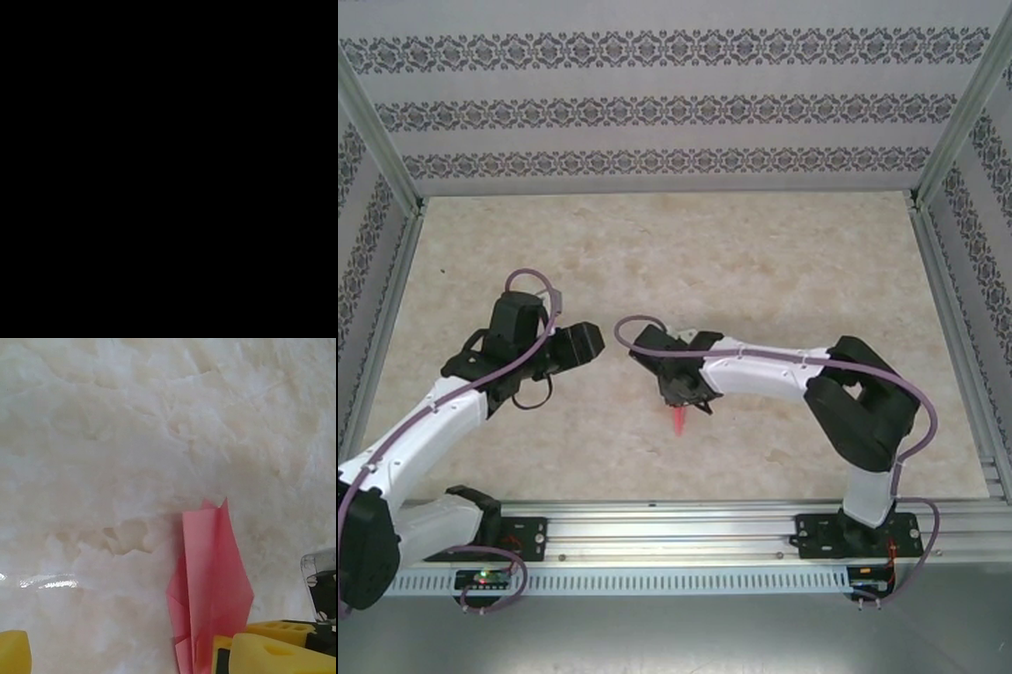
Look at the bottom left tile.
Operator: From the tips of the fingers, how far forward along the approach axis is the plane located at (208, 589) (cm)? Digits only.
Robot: 16.6
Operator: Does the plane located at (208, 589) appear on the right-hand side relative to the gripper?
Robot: yep
